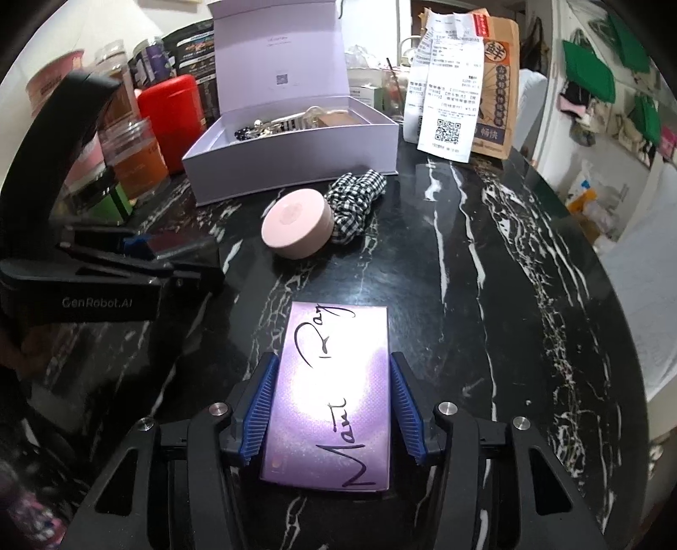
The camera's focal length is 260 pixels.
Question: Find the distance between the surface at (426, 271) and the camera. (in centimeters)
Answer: 17.0

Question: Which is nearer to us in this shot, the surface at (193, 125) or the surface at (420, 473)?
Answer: surface at (420, 473)

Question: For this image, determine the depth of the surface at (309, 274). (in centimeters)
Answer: 17.4

